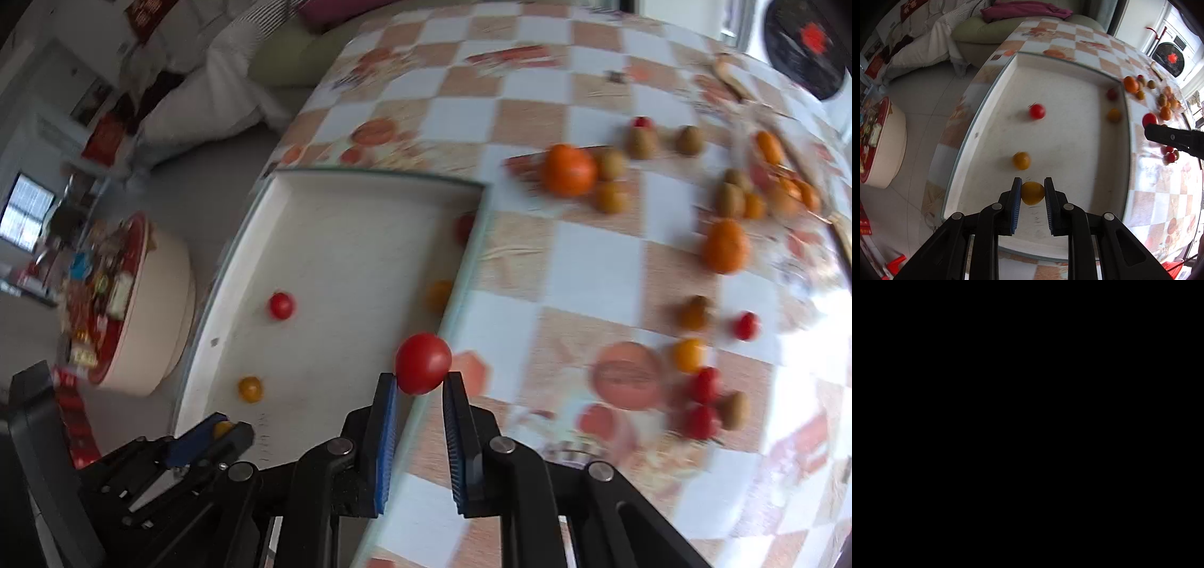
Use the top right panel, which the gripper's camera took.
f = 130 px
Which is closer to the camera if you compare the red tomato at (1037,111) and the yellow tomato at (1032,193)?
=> Pretty sure it's the yellow tomato.
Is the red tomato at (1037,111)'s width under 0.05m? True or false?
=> true
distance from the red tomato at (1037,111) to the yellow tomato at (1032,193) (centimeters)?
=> Approximately 10.7cm.
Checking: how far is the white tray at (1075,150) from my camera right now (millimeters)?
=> Maybe 173mm.
